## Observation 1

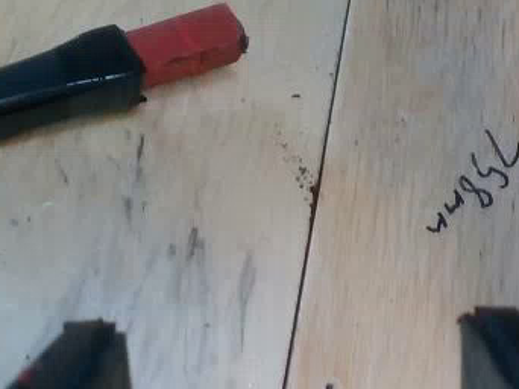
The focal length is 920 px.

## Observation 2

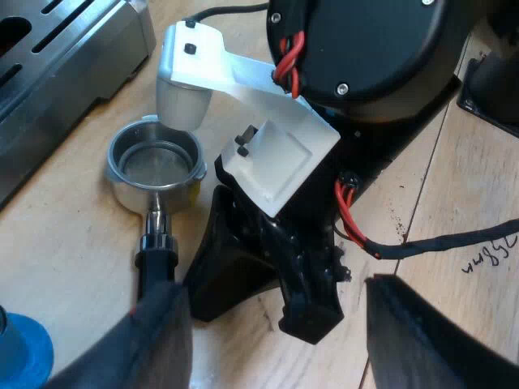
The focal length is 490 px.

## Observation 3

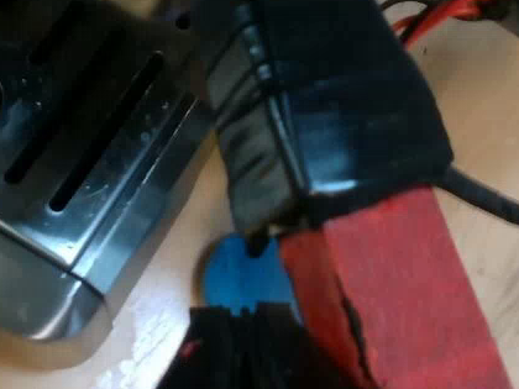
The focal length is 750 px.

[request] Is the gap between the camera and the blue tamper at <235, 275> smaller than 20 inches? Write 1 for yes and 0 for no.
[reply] 1
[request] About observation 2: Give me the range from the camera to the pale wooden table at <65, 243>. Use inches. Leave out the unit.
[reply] 12.2
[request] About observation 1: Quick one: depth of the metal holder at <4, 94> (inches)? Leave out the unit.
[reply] 13.1
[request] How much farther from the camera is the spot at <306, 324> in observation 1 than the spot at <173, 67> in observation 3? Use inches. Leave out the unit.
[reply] 3.4
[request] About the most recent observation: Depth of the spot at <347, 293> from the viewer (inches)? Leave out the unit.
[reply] 3.7
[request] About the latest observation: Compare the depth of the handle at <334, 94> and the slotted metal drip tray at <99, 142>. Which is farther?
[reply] slotted metal drip tray
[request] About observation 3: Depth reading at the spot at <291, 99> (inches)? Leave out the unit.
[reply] 4.1
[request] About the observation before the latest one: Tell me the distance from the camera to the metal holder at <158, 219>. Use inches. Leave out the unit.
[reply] 12.2
